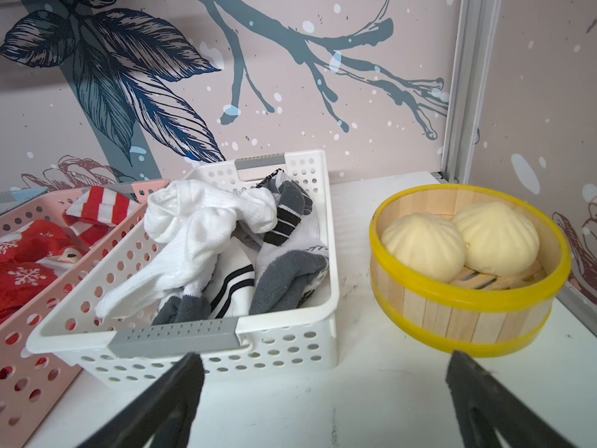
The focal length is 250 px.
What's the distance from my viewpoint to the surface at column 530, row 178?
12.2in
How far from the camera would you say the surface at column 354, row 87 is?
17.5in
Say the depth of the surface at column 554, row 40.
9.8in
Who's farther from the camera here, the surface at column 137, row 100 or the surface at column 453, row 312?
the surface at column 137, row 100
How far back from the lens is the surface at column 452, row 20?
15.4in
